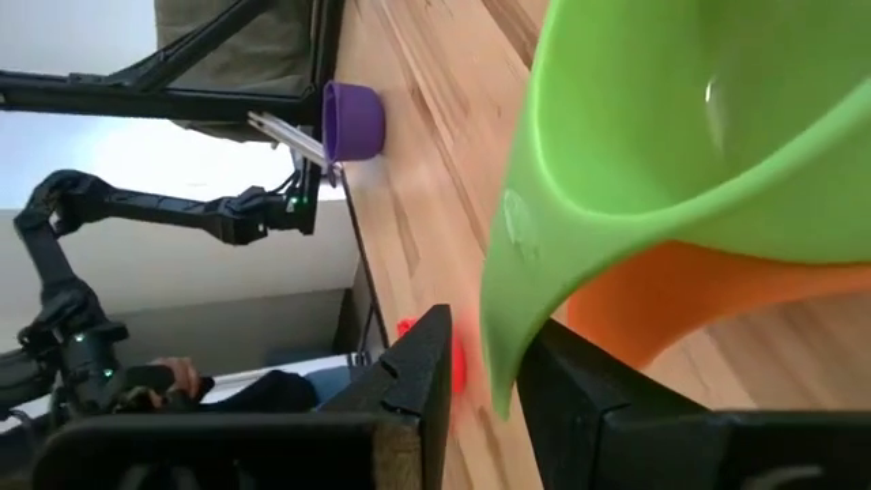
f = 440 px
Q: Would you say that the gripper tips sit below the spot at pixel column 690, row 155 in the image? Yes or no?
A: Yes.
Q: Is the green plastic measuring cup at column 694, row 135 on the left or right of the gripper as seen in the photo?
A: The answer is right.
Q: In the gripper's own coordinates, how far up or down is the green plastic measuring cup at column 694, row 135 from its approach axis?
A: It's 40 millimeters up.
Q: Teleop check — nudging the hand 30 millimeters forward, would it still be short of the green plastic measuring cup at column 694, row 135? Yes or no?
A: yes
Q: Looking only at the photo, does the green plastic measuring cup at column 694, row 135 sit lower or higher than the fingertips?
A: In the photo, the green plastic measuring cup at column 694, row 135 appears higher than the fingertips.
